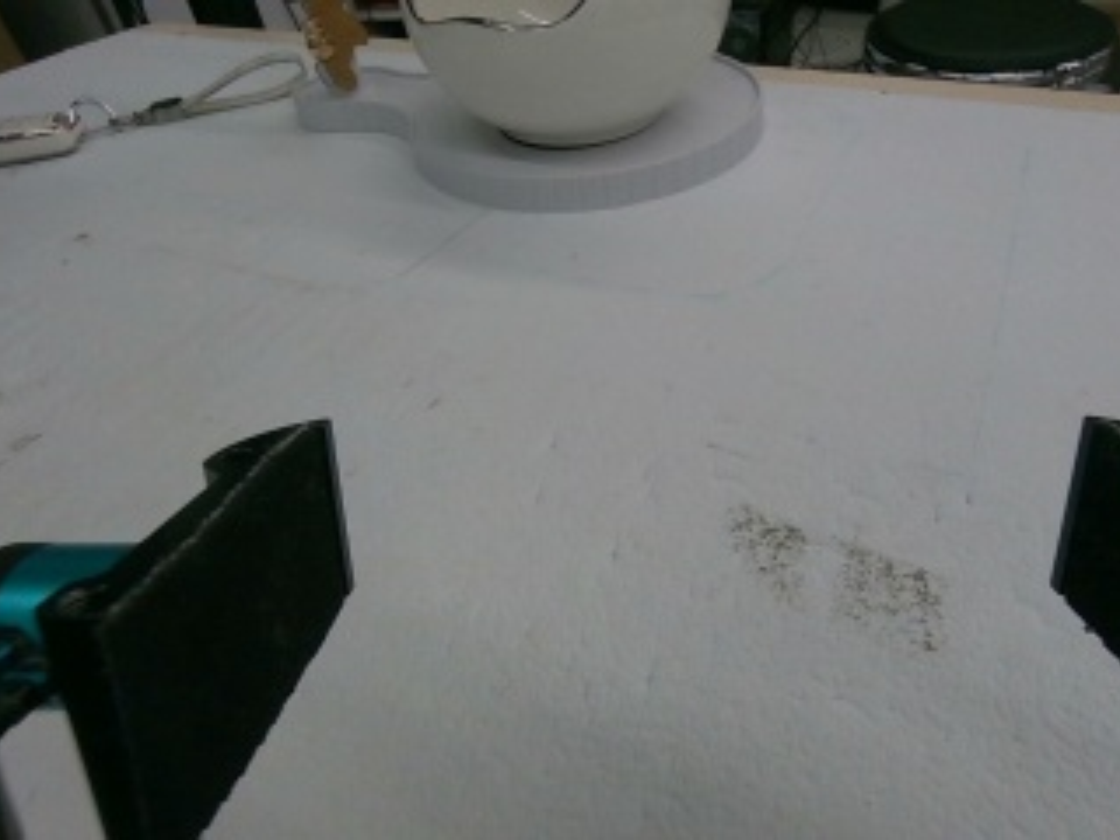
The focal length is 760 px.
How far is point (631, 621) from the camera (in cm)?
16.8
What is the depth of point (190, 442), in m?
0.224
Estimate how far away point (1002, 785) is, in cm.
13.7
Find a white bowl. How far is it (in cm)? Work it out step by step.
Pixel: (565, 68)
Opposite edges: (432, 73), (694, 73)
Size in the image = 694 - 432 = 262 px
Real size ≈ 10.5 cm
Distance from the camera = focal length × real size / size in the image = 760 × 10.5 / 262 = 30.5 cm
